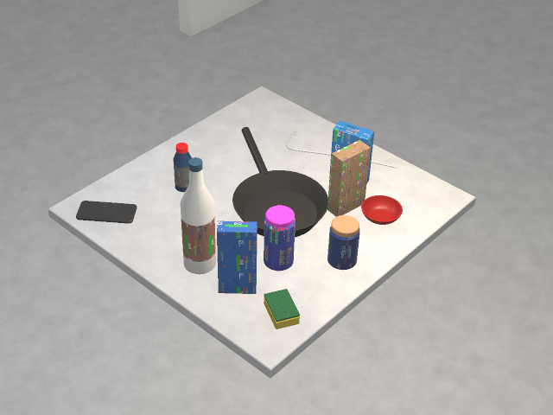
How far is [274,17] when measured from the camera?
4.366m

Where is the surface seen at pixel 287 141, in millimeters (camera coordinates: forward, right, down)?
(2556, 30, -183)

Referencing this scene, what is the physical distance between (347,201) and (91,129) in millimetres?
1644

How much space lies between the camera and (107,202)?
2334 millimetres

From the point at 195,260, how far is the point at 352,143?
0.516 meters

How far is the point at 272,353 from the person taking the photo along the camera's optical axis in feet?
6.490

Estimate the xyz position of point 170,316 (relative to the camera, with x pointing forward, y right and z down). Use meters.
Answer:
(2.894, -0.331, 0.339)

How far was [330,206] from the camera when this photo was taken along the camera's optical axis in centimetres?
232.4

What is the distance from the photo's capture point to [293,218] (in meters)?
2.089

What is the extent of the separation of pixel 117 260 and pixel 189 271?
181 mm

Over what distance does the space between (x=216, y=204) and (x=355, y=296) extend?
460 mm

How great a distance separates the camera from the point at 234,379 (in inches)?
106.62

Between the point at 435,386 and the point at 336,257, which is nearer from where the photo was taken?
the point at 336,257

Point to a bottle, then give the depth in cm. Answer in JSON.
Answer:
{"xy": [181, 167], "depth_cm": 233.3}

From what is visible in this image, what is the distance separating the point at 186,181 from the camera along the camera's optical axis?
7.756 ft

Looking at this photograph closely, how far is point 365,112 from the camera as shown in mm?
3777

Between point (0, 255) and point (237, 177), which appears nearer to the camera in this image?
point (237, 177)

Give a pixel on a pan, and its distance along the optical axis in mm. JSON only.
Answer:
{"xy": [278, 193], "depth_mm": 2384}

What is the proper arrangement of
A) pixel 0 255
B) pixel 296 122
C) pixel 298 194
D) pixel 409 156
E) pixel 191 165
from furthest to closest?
pixel 409 156, pixel 0 255, pixel 296 122, pixel 298 194, pixel 191 165
